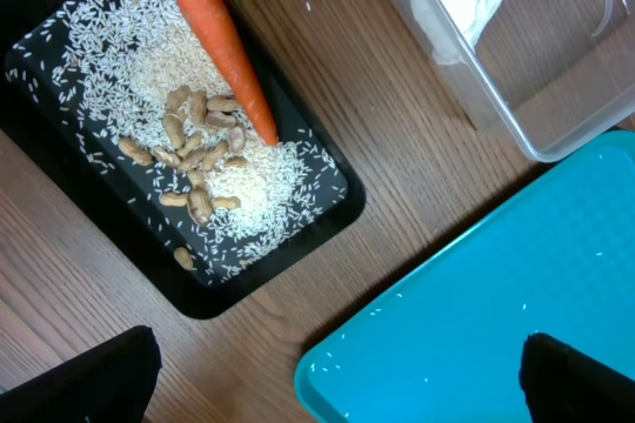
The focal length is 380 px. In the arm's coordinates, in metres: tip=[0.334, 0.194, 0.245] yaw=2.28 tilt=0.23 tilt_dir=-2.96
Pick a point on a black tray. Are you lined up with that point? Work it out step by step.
Black tray: pixel (1, 19)
Spot straight below the gripper: (307, 177)
Error right in the picture ≈ -0.219 m
Error up in the picture ≈ 0.119 m
Picture right, in the arm's axes = (cos(yaw), sin(yaw)) = (cos(2.28), sin(2.28)) = (-0.651, 0.759)
Picture up, in the arm's axes = (-sin(yaw), cos(yaw)) = (-0.759, -0.651)
Move = error right · picture right + error up · picture up = -0.219 · (-0.651, 0.759) + 0.119 · (-0.759, -0.651) = (0.052, -0.244) m
Target = tip + move = (0.334, 0.194) + (0.052, -0.244) = (0.386, -0.050) m
Distance to move = √(0.052² + (-0.244)²) = 0.249 m
Lined up (within 0.02 m)? 0.249 ≥ 0.02, so no
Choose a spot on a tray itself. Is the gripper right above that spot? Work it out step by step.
Tray itself: pixel (581, 266)
Spot straight below the gripper: (307, 177)
Error right in the picture ≈ 0.277 m
Error up in the picture ≈ -0.093 m
Picture right, in the arm's axes = (cos(yaw), sin(yaw)) = (cos(2.28), sin(2.28)) = (-0.651, 0.759)
Picture up, in the arm's axes = (-sin(yaw), cos(yaw)) = (-0.759, -0.651)
Move = error right · picture right + error up · picture up = 0.277 · (-0.651, 0.759) + (-0.093) · (-0.759, -0.651) = (-0.110, 0.271) m
Target = tip + move = (0.334, 0.194) + (-0.110, 0.271) = (0.224, 0.465) m
Distance to move = √((-0.110)² + 0.271²) = 0.292 m
Lined up (within 0.02 m)? 0.292 ≥ 0.02, so no
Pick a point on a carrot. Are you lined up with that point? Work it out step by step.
Carrot: pixel (211, 27)
Spot straight below the gripper: (307, 177)
Error right in the picture ≈ -0.069 m
Error up in the picture ≈ 0.115 m
Picture right, in the arm's axes = (cos(yaw), sin(yaw)) = (cos(2.28), sin(2.28)) = (-0.651, 0.759)
Picture up, in the arm's axes = (-sin(yaw), cos(yaw)) = (-0.759, -0.651)
Move = error right · picture right + error up · picture up = -0.069 · (-0.651, 0.759) + 0.115 · (-0.759, -0.651) = (-0.042, -0.127) m
Target = tip + move = (0.334, 0.194) + (-0.042, -0.127) = (0.292, 0.067) m
Distance to move = √((-0.042)² + (-0.127)²) = 0.134 m
Lined up (within 0.02 m)? 0.134 ≥ 0.02, so no
